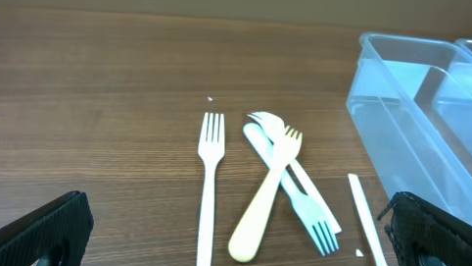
- How far across, left or right, is the white fork at [212, 132] from the jaws (cm)?
= left 3.3
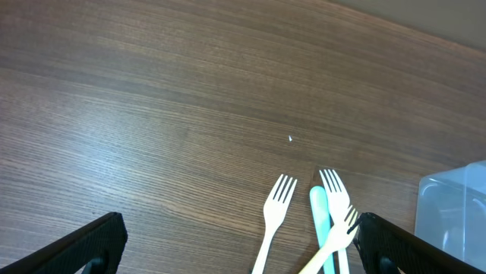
- How far across, left or right, is the white fork at [276, 206] from the jaws (cm)?
= right 3.8
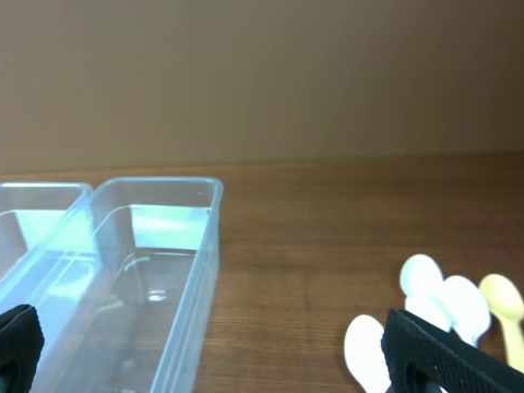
- How far across, left or right, is the white spoon at [463, 300] from the jaws (cm)?
= right 22.2
